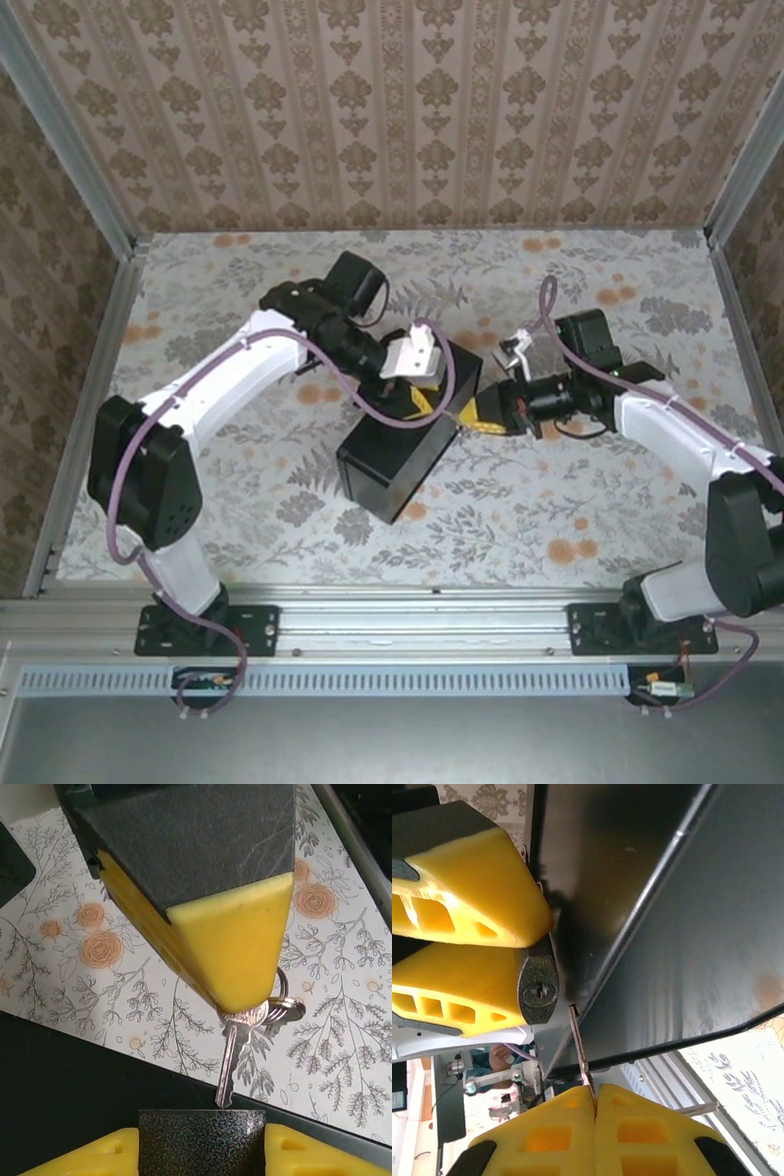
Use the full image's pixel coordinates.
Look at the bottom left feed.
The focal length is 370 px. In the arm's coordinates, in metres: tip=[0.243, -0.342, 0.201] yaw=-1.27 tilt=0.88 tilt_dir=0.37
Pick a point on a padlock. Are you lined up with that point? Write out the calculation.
Padlock: at (202, 1164)
Going straight down, the gripper lands at: (200, 1146)
Offset right in the picture ≈ 0.001 m
Offset up in the picture ≈ -0.004 m
Picture right, in the arm's axes = (cos(yaw), sin(yaw)) = (cos(-1.27), sin(-1.27)) = (0.296, -0.955)
Picture up, in the arm's axes = (-sin(yaw), cos(yaw)) = (0.955, 0.296)
Move = offset right · picture right + offset up · picture up = 0.001 · (0.296, -0.955) + (-0.004) · (0.955, 0.296) = (-0.004, -0.002) m
Goal = tip + move = (0.243, -0.342) + (-0.004, -0.002) = (0.239, -0.344) m
Distance to move = √((-0.004)² + (-0.002)²) = 0.004 m
Lined up (within 0.02 m)? 0.004 < 0.02, so yes
